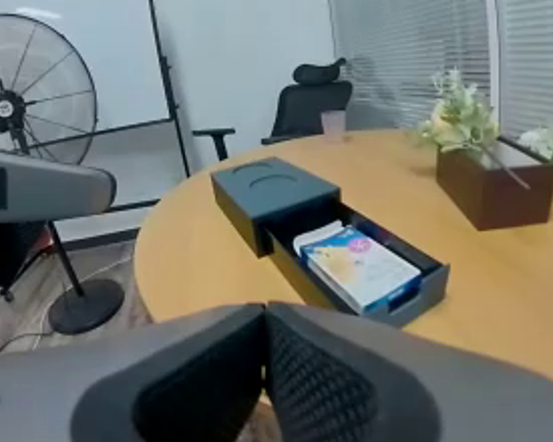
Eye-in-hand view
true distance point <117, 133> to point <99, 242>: 0.80 m
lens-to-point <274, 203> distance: 0.44 m
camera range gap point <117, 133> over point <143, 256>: 1.18 m
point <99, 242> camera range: 1.96 m
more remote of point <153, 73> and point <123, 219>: point <123, 219>
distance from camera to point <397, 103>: 1.24 m
